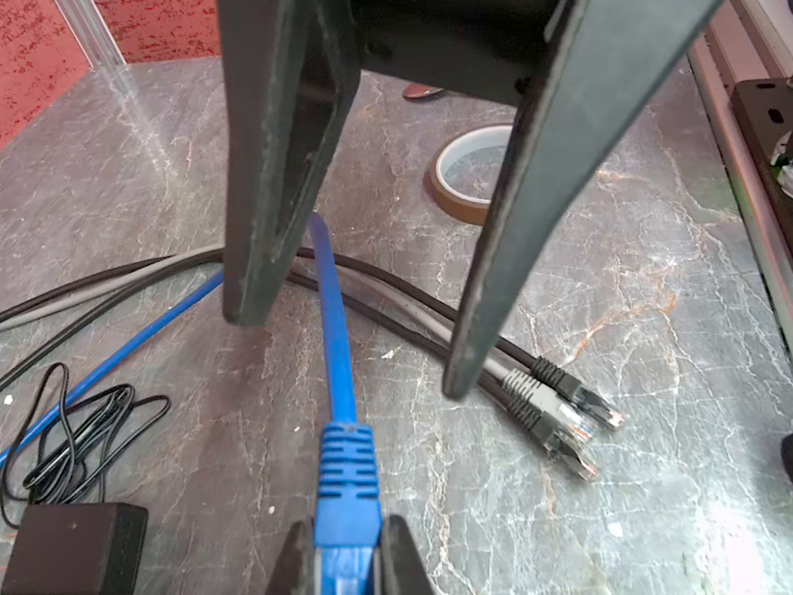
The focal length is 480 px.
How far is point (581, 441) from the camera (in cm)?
21.3
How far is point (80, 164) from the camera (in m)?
0.500
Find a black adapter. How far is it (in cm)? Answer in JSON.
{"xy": [79, 544], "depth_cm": 20.8}
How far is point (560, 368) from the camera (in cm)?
24.4
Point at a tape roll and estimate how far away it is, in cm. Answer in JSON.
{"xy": [468, 208], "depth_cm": 31.5}
